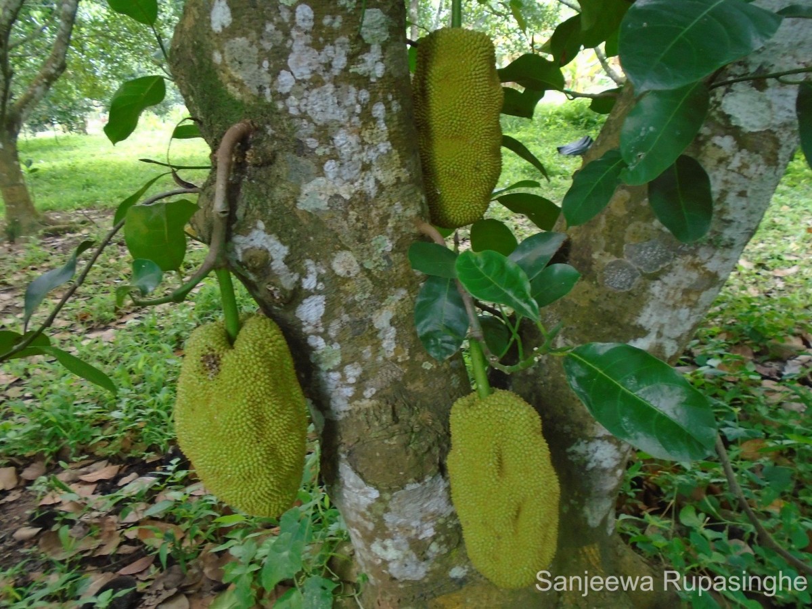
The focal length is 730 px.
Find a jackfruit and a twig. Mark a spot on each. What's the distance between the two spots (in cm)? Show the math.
Jackfruit: at (243, 415), depth ~ 102.7 cm
Twig: at (216, 218), depth ~ 95.2 cm
Gap in the image plane ~ 27.1 cm
Depth gap = 102.7 - 95.2 = 7.5 cm
Straight-line distance = sqrt(gap in the image plane**2 + depth gap**2) = sqrt(27.1**2 + 7.5**2) = 28.1 cm
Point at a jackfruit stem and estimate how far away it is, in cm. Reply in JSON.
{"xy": [228, 304], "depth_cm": 105.5}
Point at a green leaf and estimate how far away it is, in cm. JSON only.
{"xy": [641, 401], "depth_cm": 88.7}
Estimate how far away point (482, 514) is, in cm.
105.5
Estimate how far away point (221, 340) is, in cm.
105.9
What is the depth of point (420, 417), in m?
1.17
